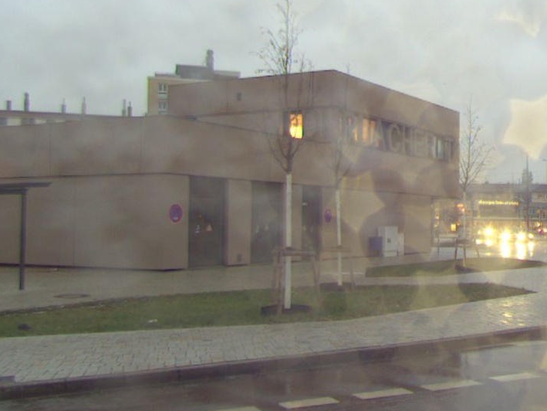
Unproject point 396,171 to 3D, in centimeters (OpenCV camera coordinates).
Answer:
(579, -157, 3595)

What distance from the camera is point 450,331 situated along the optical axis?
9.47 m

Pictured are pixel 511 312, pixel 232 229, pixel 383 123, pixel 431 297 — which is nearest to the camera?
pixel 511 312

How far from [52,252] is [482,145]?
1460 cm

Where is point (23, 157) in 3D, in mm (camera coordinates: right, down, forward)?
(-8126, -1531, 28055)

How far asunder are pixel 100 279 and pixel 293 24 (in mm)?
9804

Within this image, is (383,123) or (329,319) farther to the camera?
(383,123)

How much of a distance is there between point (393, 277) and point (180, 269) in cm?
734

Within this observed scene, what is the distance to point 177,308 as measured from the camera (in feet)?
50.4

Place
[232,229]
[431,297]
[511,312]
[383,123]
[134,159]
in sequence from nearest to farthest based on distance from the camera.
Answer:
[511,312] → [431,297] → [134,159] → [232,229] → [383,123]

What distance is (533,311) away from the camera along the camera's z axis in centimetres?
1107

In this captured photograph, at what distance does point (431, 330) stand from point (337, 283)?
973cm

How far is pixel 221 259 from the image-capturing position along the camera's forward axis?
2644cm

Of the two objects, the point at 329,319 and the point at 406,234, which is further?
the point at 406,234

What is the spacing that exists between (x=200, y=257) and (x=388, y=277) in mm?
7724

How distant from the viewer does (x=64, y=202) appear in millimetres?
26793

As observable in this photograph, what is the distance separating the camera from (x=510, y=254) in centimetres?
3060

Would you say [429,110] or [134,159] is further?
[429,110]

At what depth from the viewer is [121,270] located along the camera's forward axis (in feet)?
79.8

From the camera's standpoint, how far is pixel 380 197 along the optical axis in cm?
3485

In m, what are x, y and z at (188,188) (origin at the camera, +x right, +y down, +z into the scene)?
(-2.49, -0.52, 24.55)

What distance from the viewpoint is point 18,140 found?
28228 mm

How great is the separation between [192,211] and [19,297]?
913 cm
